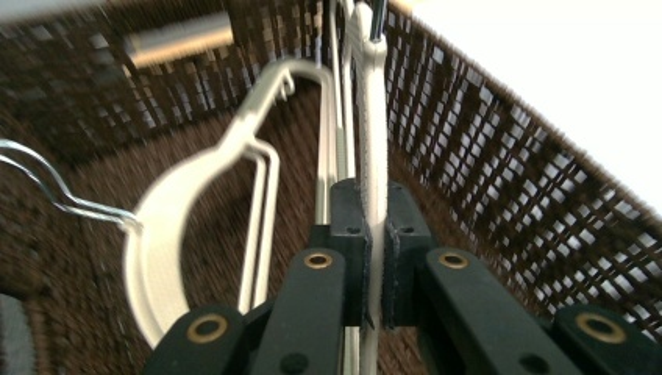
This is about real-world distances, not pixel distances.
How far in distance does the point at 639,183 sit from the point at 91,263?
0.473 meters

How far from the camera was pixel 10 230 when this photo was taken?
6.42 inches

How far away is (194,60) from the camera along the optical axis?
0.273 metres

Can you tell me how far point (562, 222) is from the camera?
191mm

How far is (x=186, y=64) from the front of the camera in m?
0.272

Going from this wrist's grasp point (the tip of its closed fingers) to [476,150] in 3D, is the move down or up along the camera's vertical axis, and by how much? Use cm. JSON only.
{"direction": "up", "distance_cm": 3.2}

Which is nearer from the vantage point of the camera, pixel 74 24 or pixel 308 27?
pixel 74 24

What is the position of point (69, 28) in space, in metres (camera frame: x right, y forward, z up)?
(-0.166, 0.213, 0.101)

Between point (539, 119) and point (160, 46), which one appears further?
point (160, 46)

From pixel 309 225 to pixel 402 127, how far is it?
0.114 meters

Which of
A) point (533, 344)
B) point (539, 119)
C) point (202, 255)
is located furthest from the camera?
point (202, 255)

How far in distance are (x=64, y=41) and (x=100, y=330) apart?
0.183m

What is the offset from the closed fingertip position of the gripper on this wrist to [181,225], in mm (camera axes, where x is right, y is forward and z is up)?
(-93, 74, -14)

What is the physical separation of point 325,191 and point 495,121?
0.455 ft

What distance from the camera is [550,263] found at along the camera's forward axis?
0.212m

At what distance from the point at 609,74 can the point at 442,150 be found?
12.60 inches

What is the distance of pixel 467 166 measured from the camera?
0.242m

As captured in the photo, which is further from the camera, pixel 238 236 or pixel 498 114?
pixel 238 236

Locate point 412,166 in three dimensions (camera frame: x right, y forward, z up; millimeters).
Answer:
(72, 299, 19)

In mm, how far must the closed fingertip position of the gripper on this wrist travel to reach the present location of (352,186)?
8

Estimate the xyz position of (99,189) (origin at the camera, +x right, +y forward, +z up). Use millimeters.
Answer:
(-185, 268, -2)

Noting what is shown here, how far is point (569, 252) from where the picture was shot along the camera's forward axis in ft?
0.642

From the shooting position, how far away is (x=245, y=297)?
232 millimetres

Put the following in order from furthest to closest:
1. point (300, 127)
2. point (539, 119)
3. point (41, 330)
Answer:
point (300, 127), point (539, 119), point (41, 330)

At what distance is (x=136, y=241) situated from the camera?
176 mm

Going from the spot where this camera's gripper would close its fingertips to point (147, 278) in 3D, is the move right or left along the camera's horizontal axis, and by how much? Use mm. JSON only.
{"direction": "left", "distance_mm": 102}

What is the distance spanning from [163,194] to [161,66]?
5.00 inches
